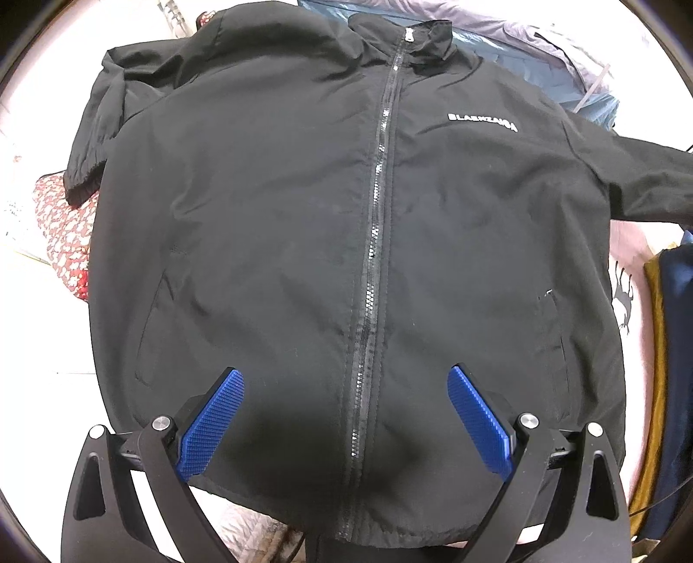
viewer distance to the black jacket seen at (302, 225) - 0.243 metres
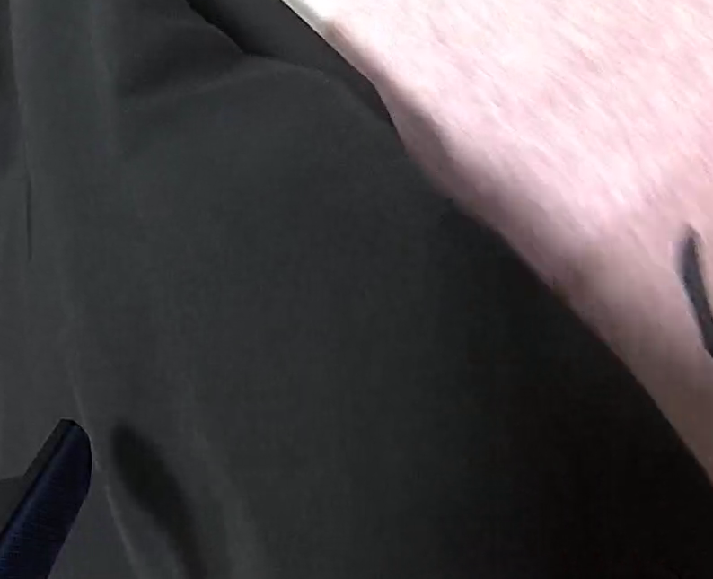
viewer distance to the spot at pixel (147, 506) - 0.117 metres
